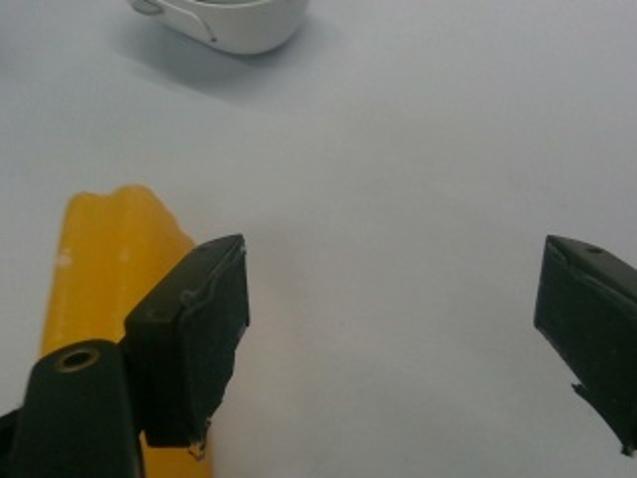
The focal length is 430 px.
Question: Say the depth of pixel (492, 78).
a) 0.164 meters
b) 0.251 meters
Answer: b)

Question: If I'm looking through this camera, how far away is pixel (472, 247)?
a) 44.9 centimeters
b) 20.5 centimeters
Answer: b)

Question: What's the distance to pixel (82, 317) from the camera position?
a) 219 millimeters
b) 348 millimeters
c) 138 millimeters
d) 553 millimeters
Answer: c)

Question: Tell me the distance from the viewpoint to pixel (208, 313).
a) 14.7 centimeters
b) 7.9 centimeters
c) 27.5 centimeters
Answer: b)

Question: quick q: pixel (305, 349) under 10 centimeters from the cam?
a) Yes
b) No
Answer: b)

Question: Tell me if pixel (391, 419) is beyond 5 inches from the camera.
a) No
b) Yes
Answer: b)

